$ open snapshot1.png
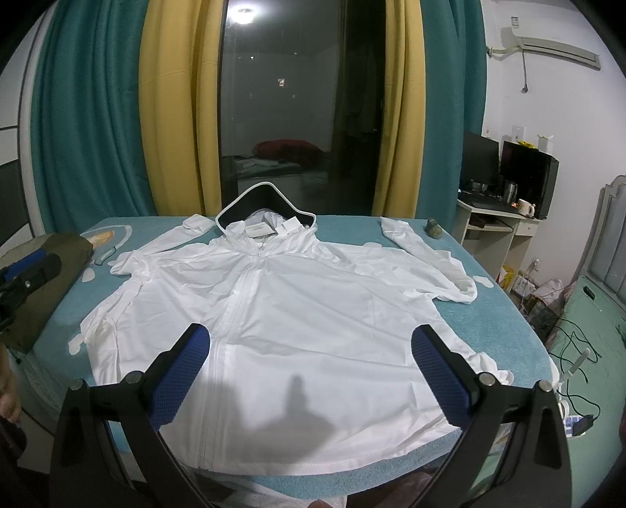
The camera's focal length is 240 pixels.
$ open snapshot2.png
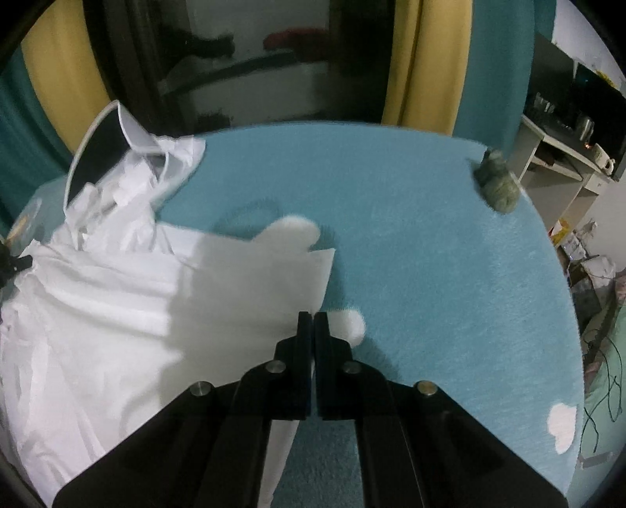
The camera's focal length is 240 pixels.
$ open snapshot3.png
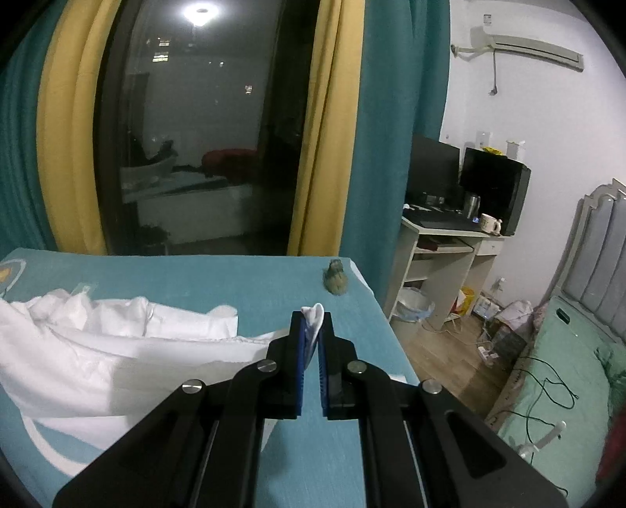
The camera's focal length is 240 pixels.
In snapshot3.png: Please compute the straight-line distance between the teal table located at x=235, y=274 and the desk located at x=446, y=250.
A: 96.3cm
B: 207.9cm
A
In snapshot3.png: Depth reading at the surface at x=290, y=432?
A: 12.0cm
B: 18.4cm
B
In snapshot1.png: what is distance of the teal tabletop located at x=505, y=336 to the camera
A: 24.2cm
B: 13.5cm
A
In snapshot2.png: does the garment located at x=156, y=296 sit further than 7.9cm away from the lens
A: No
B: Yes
B
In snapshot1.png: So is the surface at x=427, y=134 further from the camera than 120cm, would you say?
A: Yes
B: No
B
